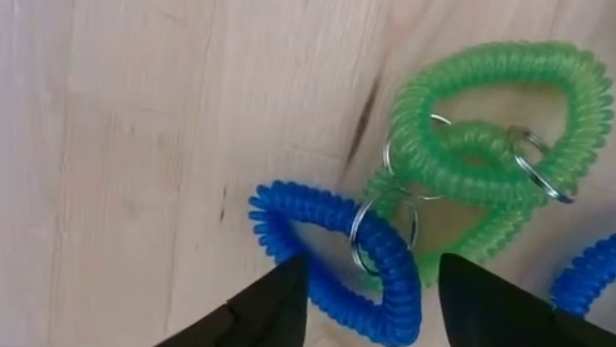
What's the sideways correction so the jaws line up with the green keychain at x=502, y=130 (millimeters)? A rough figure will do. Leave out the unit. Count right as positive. 37
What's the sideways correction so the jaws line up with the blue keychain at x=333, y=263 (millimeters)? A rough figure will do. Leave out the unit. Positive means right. -7
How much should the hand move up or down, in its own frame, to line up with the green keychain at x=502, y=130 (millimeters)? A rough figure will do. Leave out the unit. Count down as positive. -37
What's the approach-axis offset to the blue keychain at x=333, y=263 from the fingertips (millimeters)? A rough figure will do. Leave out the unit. 13
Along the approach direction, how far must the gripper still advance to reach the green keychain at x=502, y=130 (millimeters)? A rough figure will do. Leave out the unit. 10
